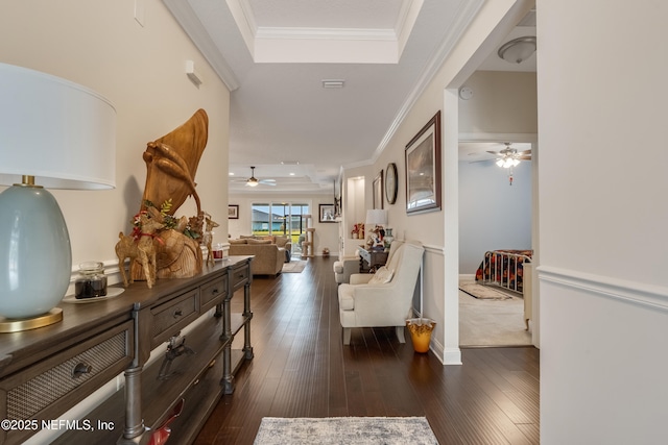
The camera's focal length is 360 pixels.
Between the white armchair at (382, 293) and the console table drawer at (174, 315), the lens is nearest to the console table drawer.
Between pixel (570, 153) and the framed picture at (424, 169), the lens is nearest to pixel (570, 153).
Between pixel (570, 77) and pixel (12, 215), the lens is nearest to pixel (12, 215).
